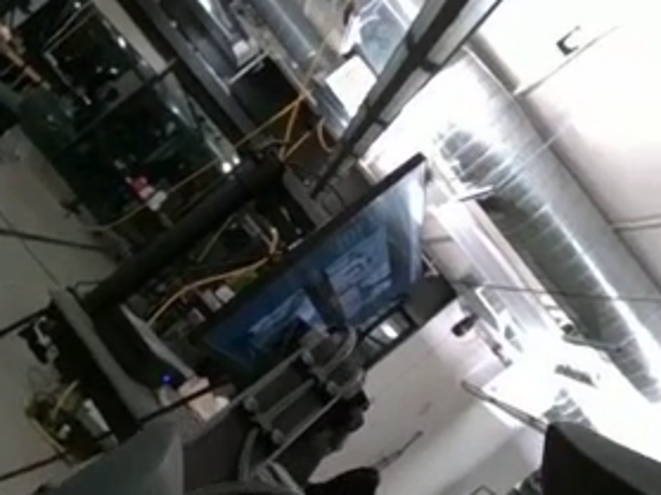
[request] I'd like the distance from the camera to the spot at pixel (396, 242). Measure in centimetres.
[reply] 133.7
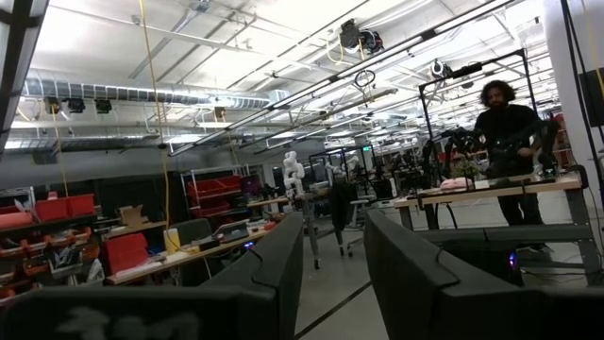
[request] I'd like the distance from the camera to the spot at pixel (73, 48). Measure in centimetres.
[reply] 291.0
